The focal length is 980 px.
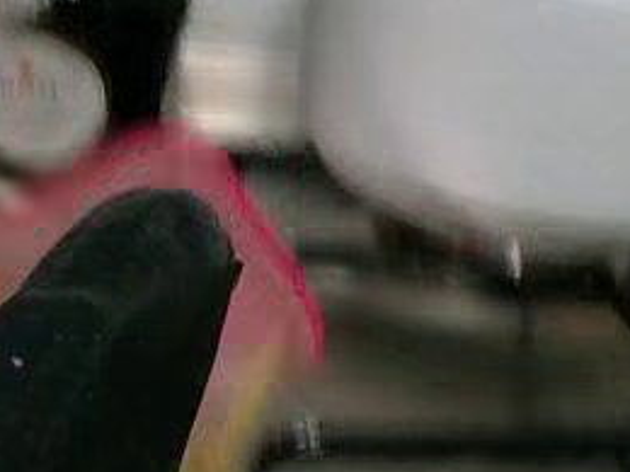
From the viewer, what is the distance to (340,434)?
0.845 ft

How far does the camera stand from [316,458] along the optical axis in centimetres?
24.8

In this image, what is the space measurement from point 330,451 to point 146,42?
21.2cm

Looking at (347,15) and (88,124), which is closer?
(347,15)

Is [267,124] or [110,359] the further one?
[267,124]

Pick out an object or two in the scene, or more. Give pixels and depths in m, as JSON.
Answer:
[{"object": "container", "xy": [272, 274], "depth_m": 0.205}]

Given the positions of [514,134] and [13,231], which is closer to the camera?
[13,231]

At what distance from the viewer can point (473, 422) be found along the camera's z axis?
27.0 cm

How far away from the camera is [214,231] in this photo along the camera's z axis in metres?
0.099

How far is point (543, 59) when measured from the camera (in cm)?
27.7

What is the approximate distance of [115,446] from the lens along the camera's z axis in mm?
73

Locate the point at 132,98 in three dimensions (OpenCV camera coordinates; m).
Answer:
(-0.073, -0.056, 0.408)

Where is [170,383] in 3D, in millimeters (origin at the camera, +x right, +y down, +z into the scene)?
(-12, 12, 85)

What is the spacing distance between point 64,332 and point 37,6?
0.296m

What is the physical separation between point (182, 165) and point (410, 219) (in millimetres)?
133

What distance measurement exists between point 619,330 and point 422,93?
0.106m

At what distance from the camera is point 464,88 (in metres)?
0.290

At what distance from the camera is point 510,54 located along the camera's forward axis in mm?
280
